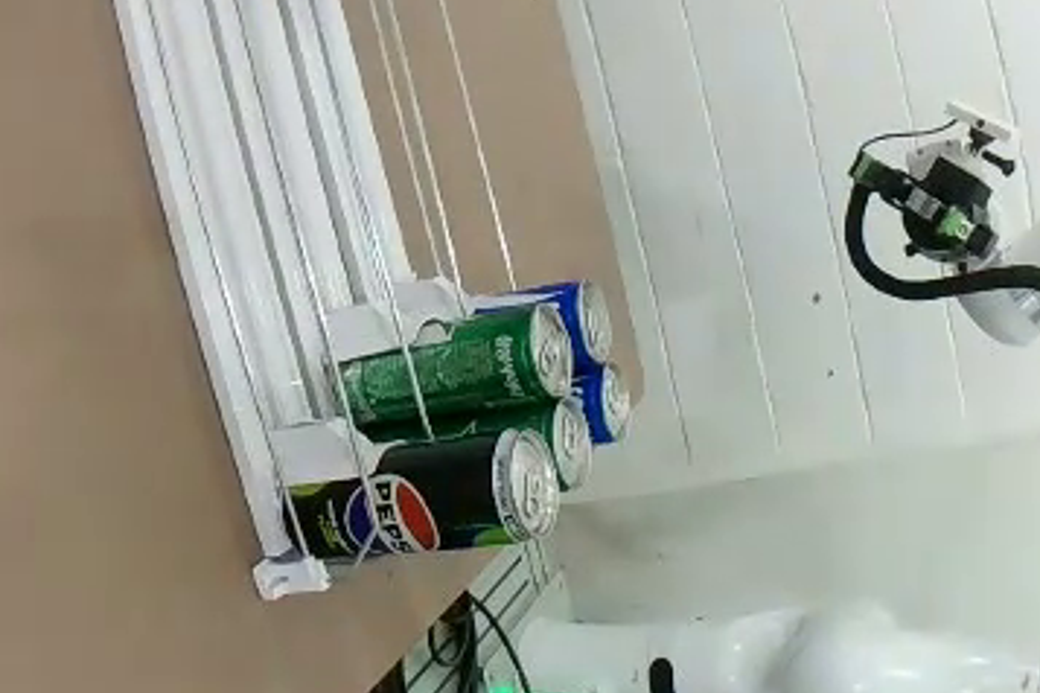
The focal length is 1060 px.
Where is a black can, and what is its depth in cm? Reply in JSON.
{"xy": [479, 490], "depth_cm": 48.5}
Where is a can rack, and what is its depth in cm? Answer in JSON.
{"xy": [272, 176], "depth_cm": 57.0}
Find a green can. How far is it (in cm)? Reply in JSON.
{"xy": [499, 359], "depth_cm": 54.3}
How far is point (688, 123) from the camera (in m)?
1.999
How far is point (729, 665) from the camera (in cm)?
100.6
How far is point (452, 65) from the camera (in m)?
0.821
